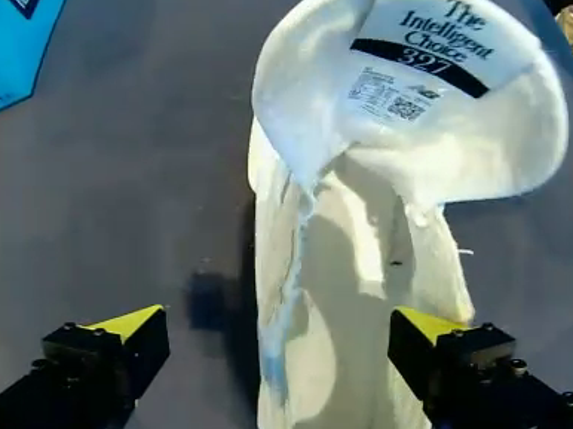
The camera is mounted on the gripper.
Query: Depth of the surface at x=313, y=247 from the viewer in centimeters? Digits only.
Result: 19.8
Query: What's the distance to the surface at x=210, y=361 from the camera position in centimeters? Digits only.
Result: 19.1
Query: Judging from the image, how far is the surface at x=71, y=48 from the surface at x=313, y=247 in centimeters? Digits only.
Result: 31.2
